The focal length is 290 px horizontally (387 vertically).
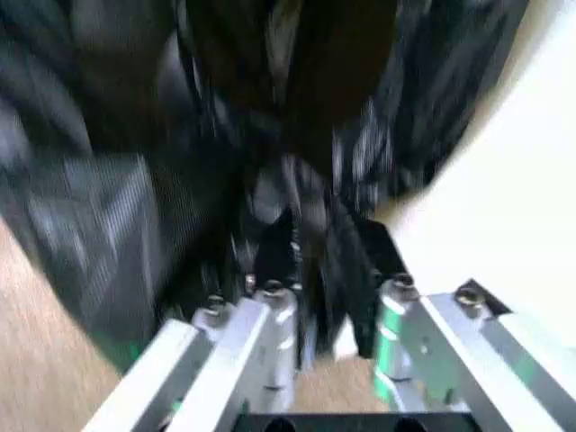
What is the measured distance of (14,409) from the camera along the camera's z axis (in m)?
0.376

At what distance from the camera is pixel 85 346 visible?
1.378 ft

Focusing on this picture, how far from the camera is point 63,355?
1.348 ft

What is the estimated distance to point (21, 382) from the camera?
1.278 feet

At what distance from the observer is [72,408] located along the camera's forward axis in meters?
0.388

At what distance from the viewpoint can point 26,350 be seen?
0.405 m

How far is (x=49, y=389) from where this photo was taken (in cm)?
39.2

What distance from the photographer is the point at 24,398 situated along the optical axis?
0.383m

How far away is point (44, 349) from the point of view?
1.343ft
